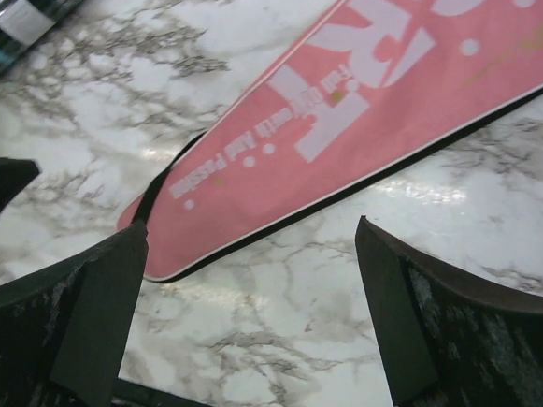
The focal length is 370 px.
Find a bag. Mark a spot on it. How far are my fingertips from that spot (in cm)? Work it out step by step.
Where the fingertips would meet: at (250, 233), depth ≈ 14.9 cm
Bag: at (435, 46), depth ≈ 35.1 cm
Ahead = object depth − fingertip depth = 35.1 − 14.9 = 20.2 cm
Right of the fingertips ≈ 17.1 cm
Down from the fingertips ≈ -15.3 cm
Straight-line distance = √(ahead² + right² + down²) = √(20.2² + 17.1² + (-15.3)²) = 30.6 cm
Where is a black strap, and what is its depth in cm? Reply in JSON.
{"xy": [143, 212], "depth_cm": 39.5}
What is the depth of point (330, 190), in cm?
36.8
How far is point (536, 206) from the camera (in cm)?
35.8
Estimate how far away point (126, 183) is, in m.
0.439
